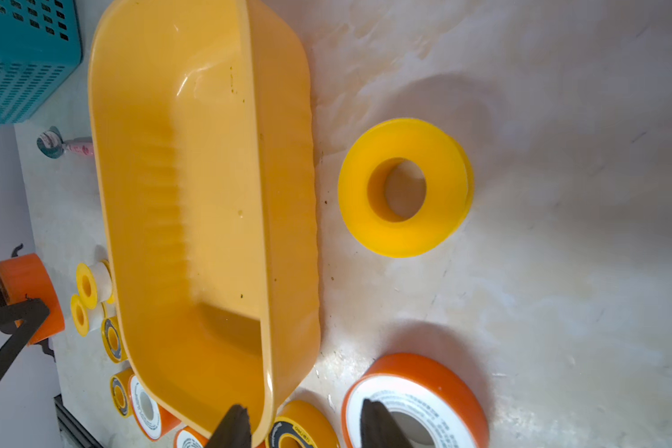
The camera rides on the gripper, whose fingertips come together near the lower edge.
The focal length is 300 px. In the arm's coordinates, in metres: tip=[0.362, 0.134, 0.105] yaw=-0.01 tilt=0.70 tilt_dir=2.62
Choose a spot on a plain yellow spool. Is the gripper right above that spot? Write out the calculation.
Plain yellow spool: pixel (400, 140)
Where the gripper would land: (407, 327)
Gap right in the picture ≈ 0.001 m
Gap up in the picture ≈ 0.090 m
Picture right, in the arm's axes = (cos(yaw), sin(yaw)) = (cos(-0.01), sin(-0.01)) = (1.000, -0.010)
Picture up, in the arm's axes = (-sin(yaw), cos(yaw)) = (0.010, 1.000)
Move = gap right × picture right + gap up × picture up = 0.001 × (1.000, -0.010) + 0.090 × (0.010, 1.000) = (0.002, 0.090) m
Goal = tip + move = (0.362, 0.134) + (0.002, 0.090) = (0.364, 0.224) m
Length of the move = √(0.002² + 0.090²) = 0.090 m
Lined up (within 0.02 m)? 0.090 ≥ 0.02, so no
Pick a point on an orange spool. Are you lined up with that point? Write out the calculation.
Orange spool: pixel (22, 274)
Where the gripper would land: (407, 327)
Gap right in the picture ≈ -0.272 m
Gap up in the picture ≈ 0.010 m
Picture right, in the arm's axes = (cos(yaw), sin(yaw)) = (cos(-0.01), sin(-0.01)) = (1.000, -0.010)
Picture up, in the arm's axes = (-sin(yaw), cos(yaw)) = (0.010, 1.000)
Move = gap right × picture right + gap up × picture up = -0.272 × (1.000, -0.010) + 0.010 × (0.010, 1.000) = (-0.272, 0.013) m
Goal = tip + move = (0.362, 0.134) + (-0.272, 0.013) = (0.090, 0.147) m
Length of the move = √((-0.272)² + 0.013²) = 0.272 m
Lined up (within 0.02 m)? 0.272 ≥ 0.02, so no
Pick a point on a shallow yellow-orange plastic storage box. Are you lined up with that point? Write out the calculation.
Shallow yellow-orange plastic storage box: pixel (201, 72)
Where the gripper would land: (407, 327)
Gap right in the picture ≈ -0.165 m
Gap up in the picture ≈ 0.158 m
Picture right, in the arm's axes = (cos(yaw), sin(yaw)) = (cos(-0.01), sin(-0.01)) = (1.000, -0.010)
Picture up, in the arm's axes = (-sin(yaw), cos(yaw)) = (0.010, 1.000)
Move = gap right × picture right + gap up × picture up = -0.165 × (1.000, -0.010) + 0.158 × (0.010, 1.000) = (-0.163, 0.160) m
Goal = tip + move = (0.362, 0.134) + (-0.163, 0.160) = (0.199, 0.294) m
Length of the move = √((-0.163)² + 0.160²) = 0.228 m
Lined up (within 0.02 m)? 0.228 ≥ 0.02, so no
